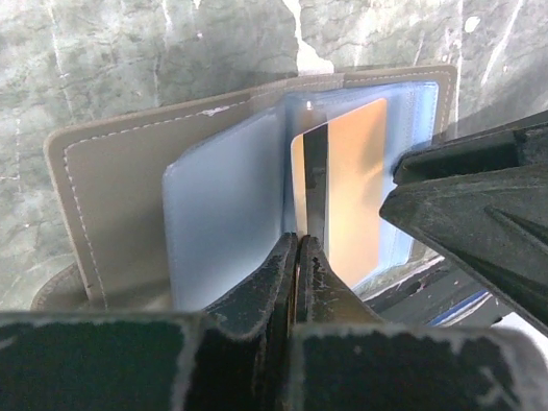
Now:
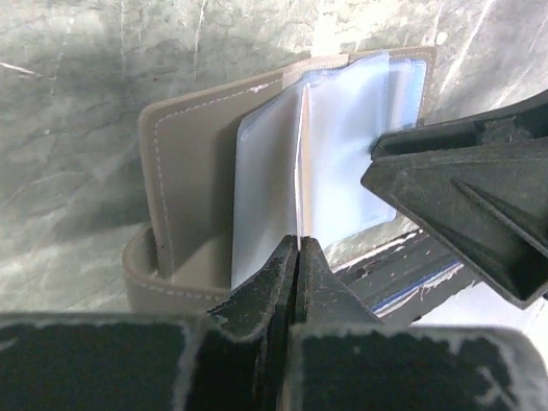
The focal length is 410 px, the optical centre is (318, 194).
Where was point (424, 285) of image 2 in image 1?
hidden
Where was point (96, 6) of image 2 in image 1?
[38, 102]
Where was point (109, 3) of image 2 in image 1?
[51, 95]
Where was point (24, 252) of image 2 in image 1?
hidden
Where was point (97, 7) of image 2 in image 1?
[40, 102]
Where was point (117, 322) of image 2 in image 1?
on the gripper
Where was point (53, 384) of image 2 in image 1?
on the gripper
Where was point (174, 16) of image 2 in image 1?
[125, 88]
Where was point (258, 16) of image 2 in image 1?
[223, 62]
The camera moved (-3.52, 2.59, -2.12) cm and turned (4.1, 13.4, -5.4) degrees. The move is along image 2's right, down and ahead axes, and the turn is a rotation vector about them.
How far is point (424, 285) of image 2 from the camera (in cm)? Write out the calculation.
Same point in image 1: hidden, so can't triangulate
Depth by eye ≈ 34.6 cm
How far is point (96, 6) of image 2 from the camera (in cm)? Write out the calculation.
Same point in image 1: (38, 102)
Lens distortion: small
Corrected for the turn = (38, 102) rotated by (-4.1, -13.4, 5.4) degrees = (-114, 80)
Shift in x = -114 − 96 = -210 px
Pixels from centre = -114 − 318 = -432 px
Depth = (focal length × move right − pixels from centre × move ahead) / shift = (410 × (-3.52) − (-432) × (-2.12)) / (-210) = (-1443.2 − 915.84) / (-210) = -2359.04 / (-210) = 11.2 cm
